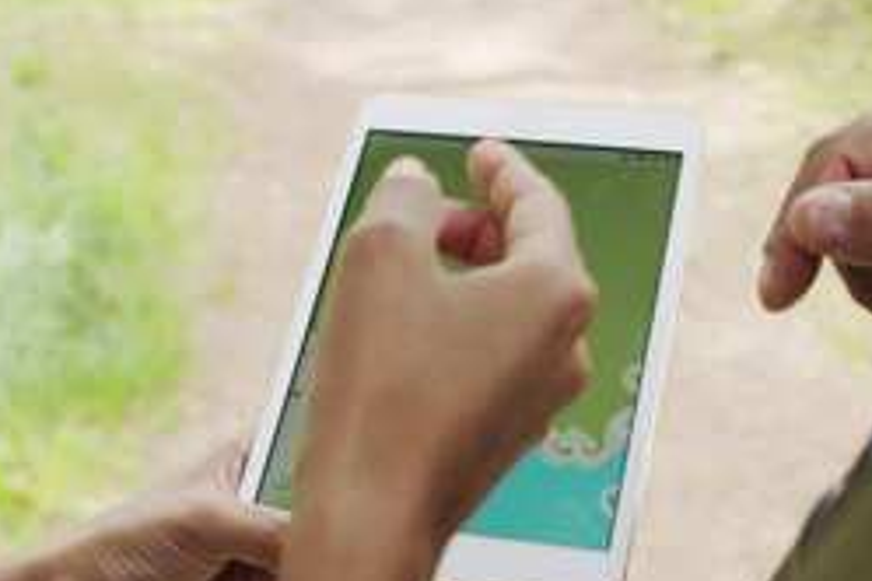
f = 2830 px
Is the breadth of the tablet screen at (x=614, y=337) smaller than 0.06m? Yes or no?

no

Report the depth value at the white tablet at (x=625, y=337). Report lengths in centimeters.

Roughly 105.1cm from the viewpoint.

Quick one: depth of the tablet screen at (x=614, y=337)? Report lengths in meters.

Roughly 1.053m.

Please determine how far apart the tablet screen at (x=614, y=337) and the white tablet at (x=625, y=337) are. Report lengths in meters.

roughly 0.004m

